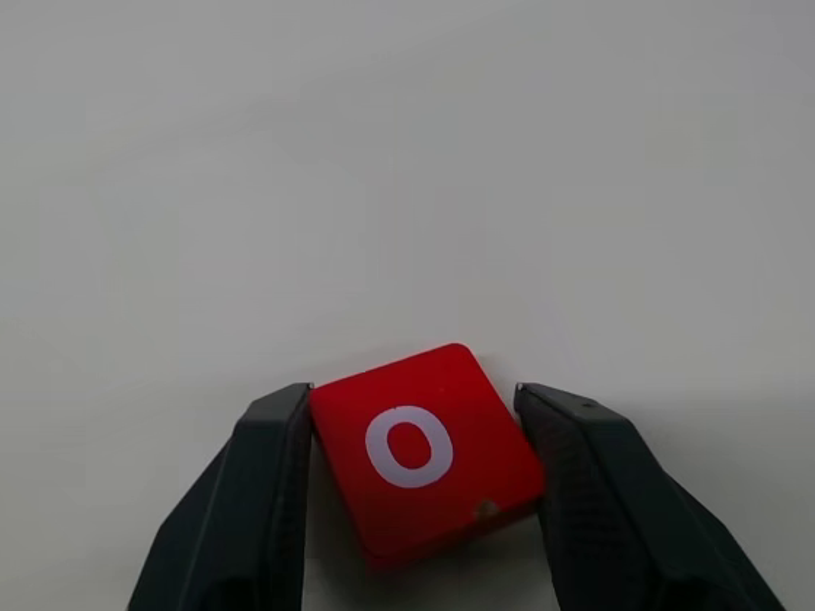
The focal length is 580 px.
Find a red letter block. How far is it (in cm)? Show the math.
Location: (425, 451)
Endpoints: (337, 484), (511, 415)
Span in pixels = √((511 - 337)² + (484 - 415)²) = 187 px
Real span ≈ 3.1 cm
Depth = focal length · real span / span in pixels = 580 · 3.1 / 187 = 9.6 cm
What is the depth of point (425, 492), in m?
0.09
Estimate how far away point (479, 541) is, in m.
0.10
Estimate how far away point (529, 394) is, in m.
0.10
